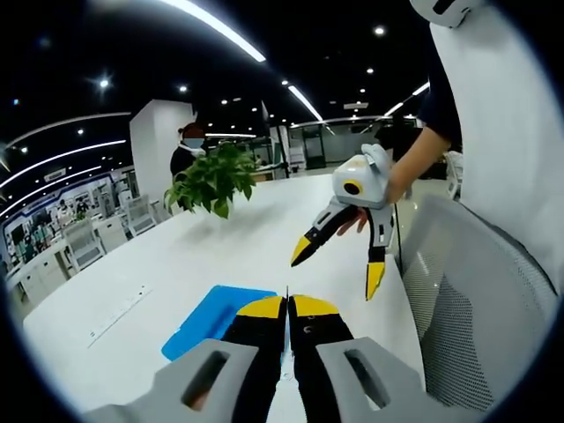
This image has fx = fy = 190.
lens-to-spot at pixel <322, 146> distance:
543 cm.
depth to the spot at pixel <309, 90>:
401 cm.
the spot at pixel <161, 294> observed depth:
34 cm.
the spot at pixel <429, 234> depth:
29 cm.
